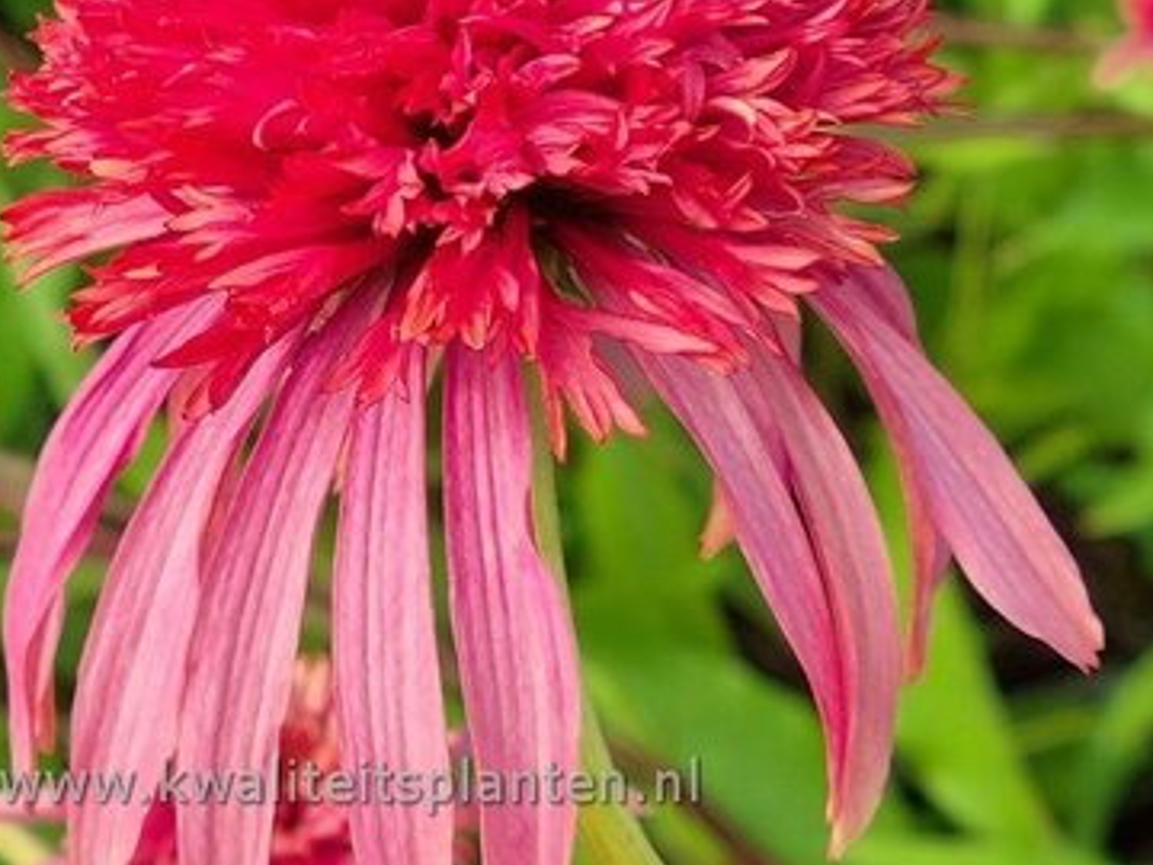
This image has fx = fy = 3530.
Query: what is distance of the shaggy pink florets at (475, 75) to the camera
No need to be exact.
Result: About 194 mm.
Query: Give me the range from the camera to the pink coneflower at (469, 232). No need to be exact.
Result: About 189 mm.
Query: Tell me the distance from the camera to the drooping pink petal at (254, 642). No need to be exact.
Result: About 189 mm.
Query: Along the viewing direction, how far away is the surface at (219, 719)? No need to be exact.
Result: About 188 mm.
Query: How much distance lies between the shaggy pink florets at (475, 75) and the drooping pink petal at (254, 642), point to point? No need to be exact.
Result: About 33 mm.
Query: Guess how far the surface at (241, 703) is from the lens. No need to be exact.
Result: About 188 mm.
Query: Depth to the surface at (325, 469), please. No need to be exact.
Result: About 192 mm.
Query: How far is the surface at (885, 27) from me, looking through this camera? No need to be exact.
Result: About 200 mm.
